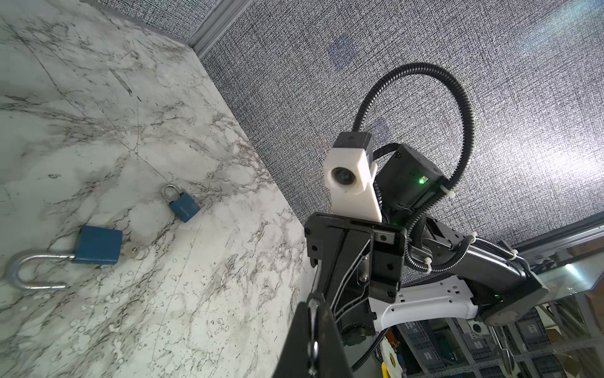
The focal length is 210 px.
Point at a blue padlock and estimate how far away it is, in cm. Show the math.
Position in the image: (183, 206)
Edges: (164, 185), (193, 215)
Apparent span = √((193 - 164)² + (215 - 185)²) = 42 px
Physical span ≈ 6.5 cm
Distance from the camera = focal length × physical span / apparent span = 210 × 6.5 / 42 = 32.5 cm
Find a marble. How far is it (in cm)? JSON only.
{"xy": [118, 121], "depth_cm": 32.2}
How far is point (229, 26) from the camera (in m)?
0.632
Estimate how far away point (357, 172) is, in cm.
16.2
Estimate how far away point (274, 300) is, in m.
0.431
